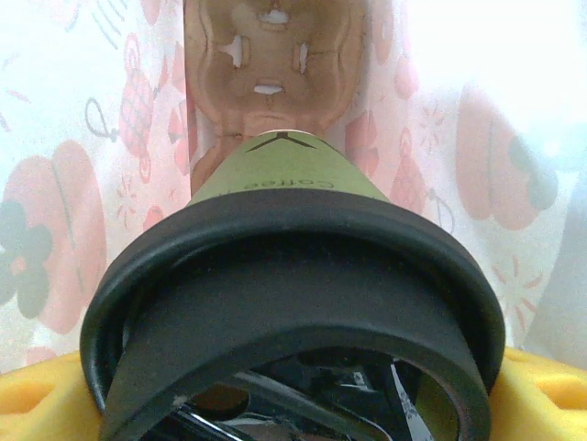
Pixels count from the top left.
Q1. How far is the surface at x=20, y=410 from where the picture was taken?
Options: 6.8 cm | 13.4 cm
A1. 6.8 cm

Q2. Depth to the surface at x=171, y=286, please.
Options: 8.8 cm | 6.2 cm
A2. 6.2 cm

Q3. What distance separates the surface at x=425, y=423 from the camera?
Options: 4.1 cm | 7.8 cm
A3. 7.8 cm

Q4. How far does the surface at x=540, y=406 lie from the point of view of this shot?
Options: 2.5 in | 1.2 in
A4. 2.5 in

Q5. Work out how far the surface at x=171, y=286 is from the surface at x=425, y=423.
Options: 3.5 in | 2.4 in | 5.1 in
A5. 2.4 in

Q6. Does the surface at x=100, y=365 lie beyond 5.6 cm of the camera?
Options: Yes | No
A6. Yes

